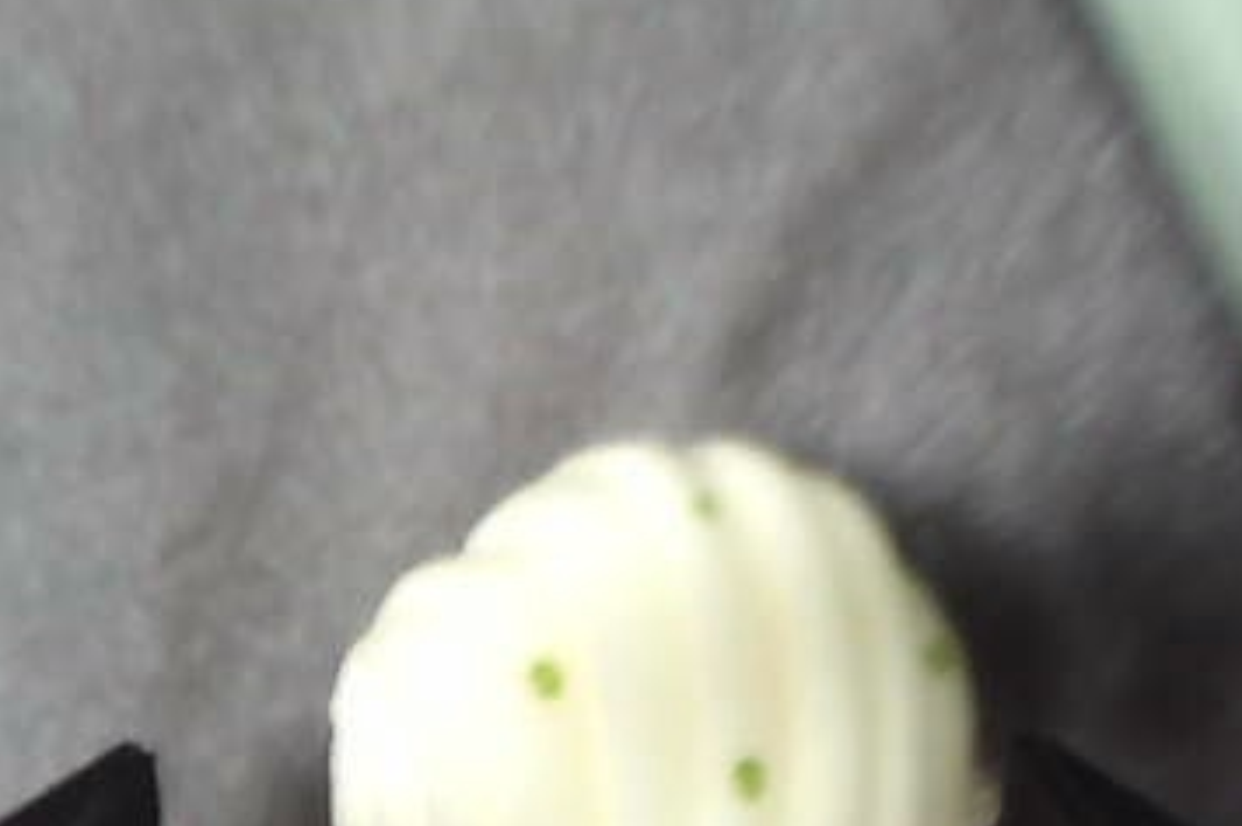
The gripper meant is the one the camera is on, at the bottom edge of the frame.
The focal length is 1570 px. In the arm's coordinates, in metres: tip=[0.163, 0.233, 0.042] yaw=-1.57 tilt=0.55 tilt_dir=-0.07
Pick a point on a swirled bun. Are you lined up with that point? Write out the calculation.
Swirled bun: at (652, 789)
Going straight down, the gripper lands at: (593, 793)
Error right in the image ≈ 0.003 m
Error up in the image ≈ 0.001 m
Image right, in the arm's axes = (cos(yaw), sin(yaw)) = (cos(-1.57), sin(-1.57)) = (0.001, -1.000)
Image up, in the arm's axes = (-sin(yaw), cos(yaw)) = (1.000, 0.001)
Move = error right × image right + error up × image up = 0.003 × (0.001, -1.000) + 0.001 × (1.000, 0.001) = (0.001, -0.003) m
Target = tip + move = (0.163, 0.233) + (0.001, -0.003) = (0.164, 0.230) m
Distance to move = √(0.001² + (-0.003)²) = 0.003 m
Lined up (within 0.02 m)? 0.003 < 0.02, so yes
